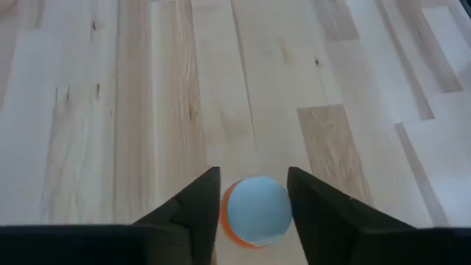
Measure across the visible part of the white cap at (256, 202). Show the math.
Physical size ≈ 2.8 cm
Edge pixels: (256, 177), (256, 247)
Size in the image = 247 - 177 = 70 px
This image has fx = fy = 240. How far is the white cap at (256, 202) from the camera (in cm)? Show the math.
Distance = focal length * physical size / size in the image = 240 * 2.8 / 70 = 9.6 cm
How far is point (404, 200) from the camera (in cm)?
19.9
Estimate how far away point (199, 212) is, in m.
0.064
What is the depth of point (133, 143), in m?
0.204
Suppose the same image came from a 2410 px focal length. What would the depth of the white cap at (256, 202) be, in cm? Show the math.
Distance = focal length * physical size / size in the image = 2410 * 2.8 / 70 = 96.4 cm
